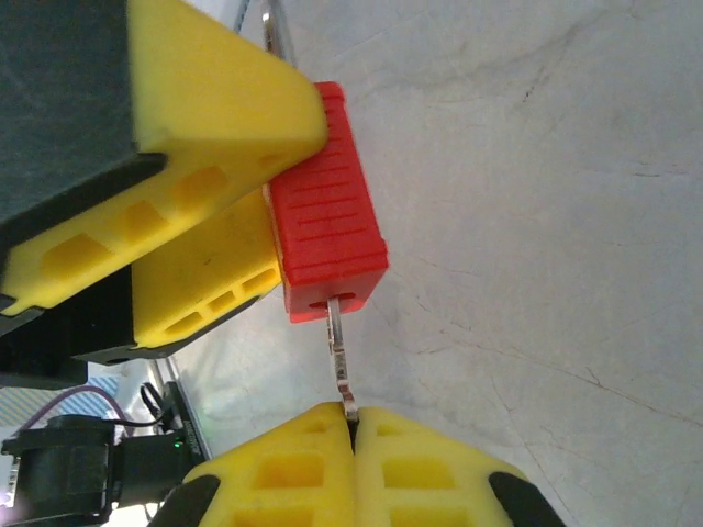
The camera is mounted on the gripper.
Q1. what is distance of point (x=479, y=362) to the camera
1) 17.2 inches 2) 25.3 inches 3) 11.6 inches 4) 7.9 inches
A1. 4) 7.9 inches

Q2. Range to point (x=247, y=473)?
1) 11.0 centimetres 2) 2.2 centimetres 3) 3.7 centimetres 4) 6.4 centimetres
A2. 4) 6.4 centimetres

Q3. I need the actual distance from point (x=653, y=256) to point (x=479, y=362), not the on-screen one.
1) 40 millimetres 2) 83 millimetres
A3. 2) 83 millimetres

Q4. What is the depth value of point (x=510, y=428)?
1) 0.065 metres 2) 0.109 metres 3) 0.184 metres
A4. 3) 0.184 metres

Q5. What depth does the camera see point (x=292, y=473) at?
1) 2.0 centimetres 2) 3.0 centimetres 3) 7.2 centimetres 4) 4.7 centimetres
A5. 3) 7.2 centimetres

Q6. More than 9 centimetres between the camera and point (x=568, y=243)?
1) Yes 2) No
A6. 1) Yes

